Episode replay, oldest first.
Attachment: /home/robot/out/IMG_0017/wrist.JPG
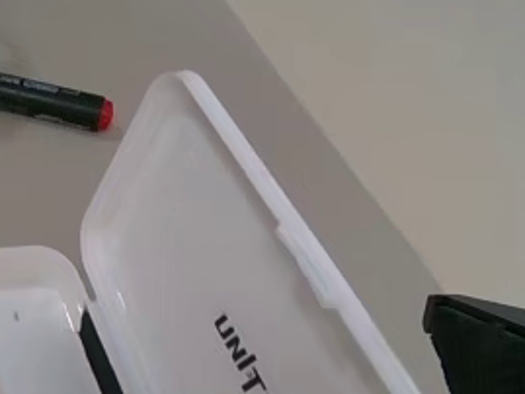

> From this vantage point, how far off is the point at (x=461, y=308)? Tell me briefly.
Depth: 4.0 in.
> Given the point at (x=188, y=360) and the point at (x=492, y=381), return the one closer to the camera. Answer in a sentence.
It's the point at (x=492, y=381).
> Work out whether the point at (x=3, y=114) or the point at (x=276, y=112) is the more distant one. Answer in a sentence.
The point at (x=276, y=112) is further.
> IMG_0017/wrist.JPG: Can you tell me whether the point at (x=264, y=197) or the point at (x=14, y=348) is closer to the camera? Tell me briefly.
Going with the point at (x=264, y=197).
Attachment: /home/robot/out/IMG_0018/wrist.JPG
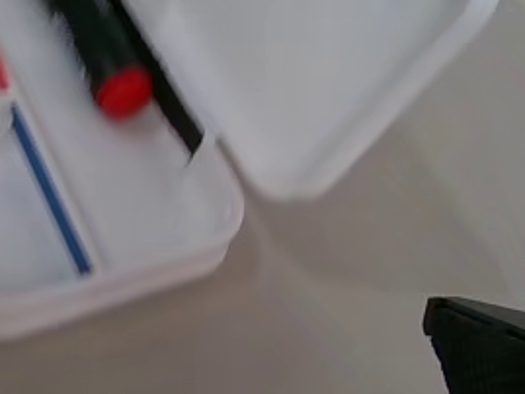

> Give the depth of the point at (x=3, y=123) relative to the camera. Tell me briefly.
Estimated at 8.5 in.
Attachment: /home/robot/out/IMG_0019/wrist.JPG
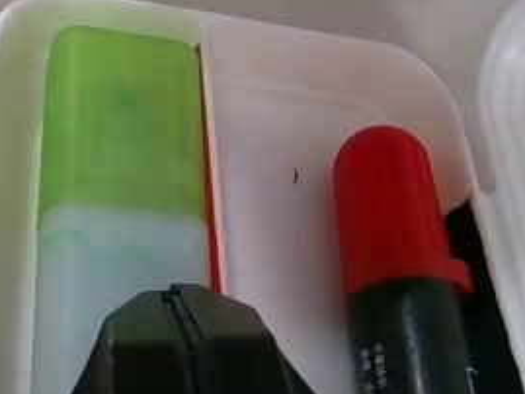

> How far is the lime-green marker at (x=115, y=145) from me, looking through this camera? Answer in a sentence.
It's about 4.6 in away.
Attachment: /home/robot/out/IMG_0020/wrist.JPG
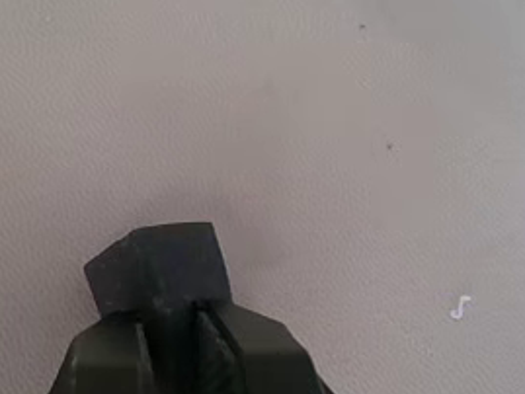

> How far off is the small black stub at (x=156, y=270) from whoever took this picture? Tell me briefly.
Roughly 3.7 in from the viewpoint.
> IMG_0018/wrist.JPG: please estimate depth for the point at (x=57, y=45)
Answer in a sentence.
I'd estimate 9.6 in.
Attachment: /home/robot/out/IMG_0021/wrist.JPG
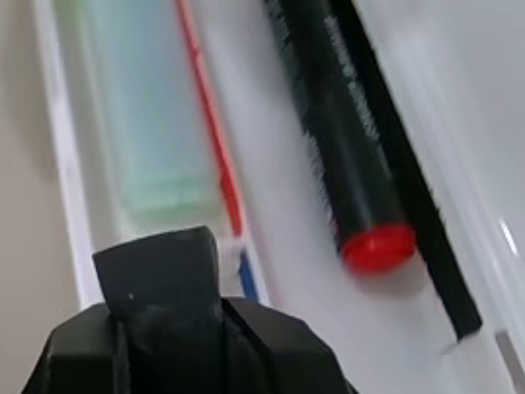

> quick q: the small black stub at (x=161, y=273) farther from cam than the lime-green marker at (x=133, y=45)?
No.
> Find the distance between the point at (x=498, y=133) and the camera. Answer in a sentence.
I'd say 7.3 in.
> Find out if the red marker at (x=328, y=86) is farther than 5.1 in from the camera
Yes.
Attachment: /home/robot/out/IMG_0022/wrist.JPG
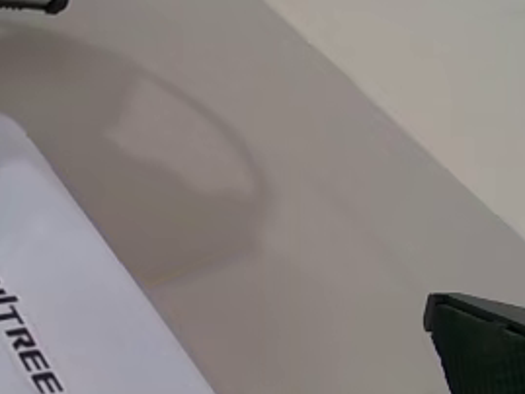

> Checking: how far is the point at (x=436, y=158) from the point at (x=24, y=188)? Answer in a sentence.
It comes to 8.1 in.
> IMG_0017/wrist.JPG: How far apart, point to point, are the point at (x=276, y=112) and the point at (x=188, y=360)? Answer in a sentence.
They're about 10.8 in apart.
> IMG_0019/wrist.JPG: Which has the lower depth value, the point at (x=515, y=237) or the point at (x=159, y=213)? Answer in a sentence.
The point at (x=159, y=213) is closest.
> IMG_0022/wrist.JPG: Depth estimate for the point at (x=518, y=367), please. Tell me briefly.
3.4 in or so.
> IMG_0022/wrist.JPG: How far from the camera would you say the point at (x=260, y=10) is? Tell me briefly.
18.0 in.
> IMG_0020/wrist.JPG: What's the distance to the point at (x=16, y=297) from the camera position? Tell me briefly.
Looks like 4.1 in.
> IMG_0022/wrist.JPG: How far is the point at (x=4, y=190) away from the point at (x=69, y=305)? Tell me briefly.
2.2 in or so.
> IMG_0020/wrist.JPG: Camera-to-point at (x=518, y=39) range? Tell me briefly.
Close to 5.8 in.
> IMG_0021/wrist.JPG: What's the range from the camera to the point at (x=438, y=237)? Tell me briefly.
About 7.6 in.
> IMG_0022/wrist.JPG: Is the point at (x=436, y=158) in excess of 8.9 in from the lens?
Yes.
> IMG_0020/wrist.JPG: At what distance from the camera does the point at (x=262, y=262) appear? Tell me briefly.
Looks like 4.6 in.
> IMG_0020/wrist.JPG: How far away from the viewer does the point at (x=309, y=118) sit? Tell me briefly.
Maybe 5.0 in.
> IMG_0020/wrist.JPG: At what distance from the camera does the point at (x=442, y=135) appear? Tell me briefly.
5.3 in or so.
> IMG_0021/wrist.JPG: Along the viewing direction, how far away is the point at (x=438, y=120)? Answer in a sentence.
It's about 8.0 in away.
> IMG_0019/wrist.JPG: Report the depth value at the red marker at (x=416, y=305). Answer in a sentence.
I'd say 4.9 in.
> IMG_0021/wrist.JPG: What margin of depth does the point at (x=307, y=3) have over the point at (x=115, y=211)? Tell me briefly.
Close to 1.1 in.
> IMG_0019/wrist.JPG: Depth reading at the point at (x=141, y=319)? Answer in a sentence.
The depth is 3.0 in.
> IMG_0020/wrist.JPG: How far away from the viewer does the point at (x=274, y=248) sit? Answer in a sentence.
It's 4.7 in away.
